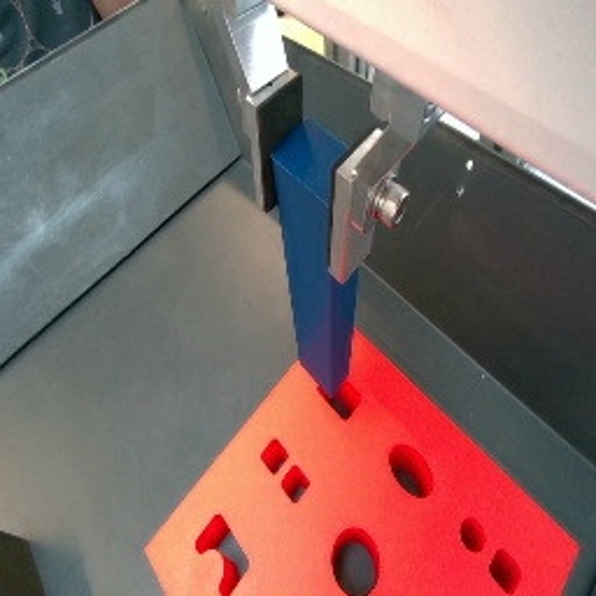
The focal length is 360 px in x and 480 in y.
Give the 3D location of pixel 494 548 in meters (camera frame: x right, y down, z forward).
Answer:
(0.146, 0.135, 0.258)

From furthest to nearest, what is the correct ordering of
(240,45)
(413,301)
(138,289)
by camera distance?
1. (138,289)
2. (413,301)
3. (240,45)

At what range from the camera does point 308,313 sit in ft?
0.626

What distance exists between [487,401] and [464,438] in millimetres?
81

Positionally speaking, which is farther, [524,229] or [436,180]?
[436,180]

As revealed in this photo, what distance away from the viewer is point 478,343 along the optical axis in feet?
1.191

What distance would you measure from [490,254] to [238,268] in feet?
0.922

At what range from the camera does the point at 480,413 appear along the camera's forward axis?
35.0 cm

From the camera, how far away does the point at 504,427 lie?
13.46 inches

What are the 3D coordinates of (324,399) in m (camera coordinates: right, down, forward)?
(0.032, 0.074, 0.353)

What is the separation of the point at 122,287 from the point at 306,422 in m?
0.293

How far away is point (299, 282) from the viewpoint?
0.583ft

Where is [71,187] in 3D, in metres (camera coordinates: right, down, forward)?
(-0.283, -0.107, 0.463)

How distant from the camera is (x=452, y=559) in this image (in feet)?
0.845

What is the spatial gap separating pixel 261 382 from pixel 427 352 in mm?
177

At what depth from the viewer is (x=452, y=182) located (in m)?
0.317

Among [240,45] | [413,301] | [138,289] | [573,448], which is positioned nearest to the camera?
[240,45]

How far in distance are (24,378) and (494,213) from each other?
514mm

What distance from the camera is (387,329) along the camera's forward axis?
1.319 feet

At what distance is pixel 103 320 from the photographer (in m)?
0.449

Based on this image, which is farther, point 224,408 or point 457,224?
point 224,408

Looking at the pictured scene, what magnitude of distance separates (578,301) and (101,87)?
55.8cm

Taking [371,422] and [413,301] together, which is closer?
[371,422]
